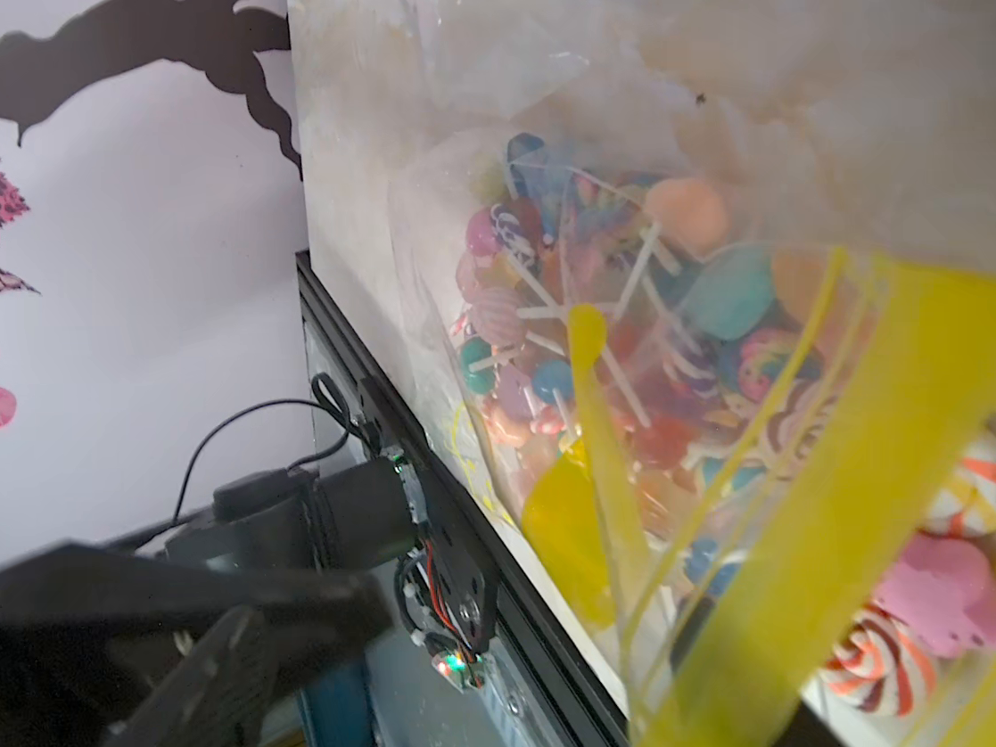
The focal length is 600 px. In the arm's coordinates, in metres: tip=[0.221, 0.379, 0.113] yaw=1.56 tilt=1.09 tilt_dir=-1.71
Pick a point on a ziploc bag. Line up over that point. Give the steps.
Ziploc bag: at (737, 402)
Spot straight below the gripper: (867, 462)
Gap right in the picture ≈ -0.027 m
Gap up in the picture ≈ 0.005 m
Picture right, in the arm's axes = (cos(yaw), sin(yaw)) = (cos(1.56), sin(1.56)) = (0.011, 1.000)
Picture up, in the arm's axes = (-sin(yaw), cos(yaw)) = (-1.000, 0.011)
Move = gap right × picture right + gap up × picture up = -0.027 × (0.011, 1.000) + 0.005 × (-1.000, 0.011) = (-0.005, -0.027) m
Goal = tip + move = (0.221, 0.379) + (-0.005, -0.027) = (0.216, 0.352) m
Length of the move = √((-0.005)² + (-0.027)²) = 0.027 m
Lined up before the move (within 0.02 m)? 0.027 ≥ 0.02, so no
